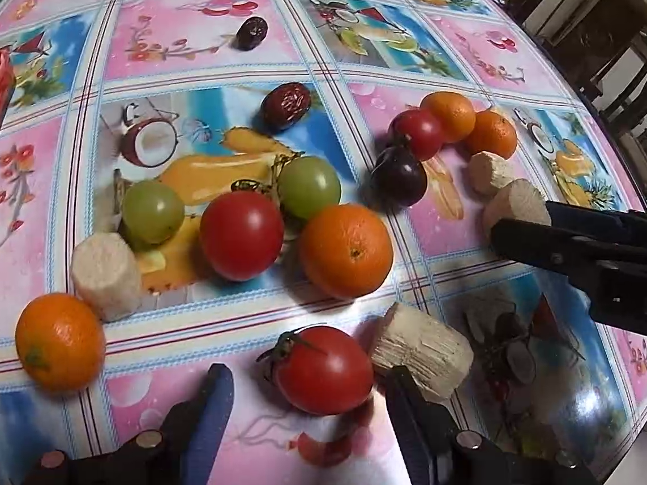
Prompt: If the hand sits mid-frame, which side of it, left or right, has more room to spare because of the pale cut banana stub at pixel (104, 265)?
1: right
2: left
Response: 1

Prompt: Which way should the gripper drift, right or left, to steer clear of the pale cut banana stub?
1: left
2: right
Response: 2

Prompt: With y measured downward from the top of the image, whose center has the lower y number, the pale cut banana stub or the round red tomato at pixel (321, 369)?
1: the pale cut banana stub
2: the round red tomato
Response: 1

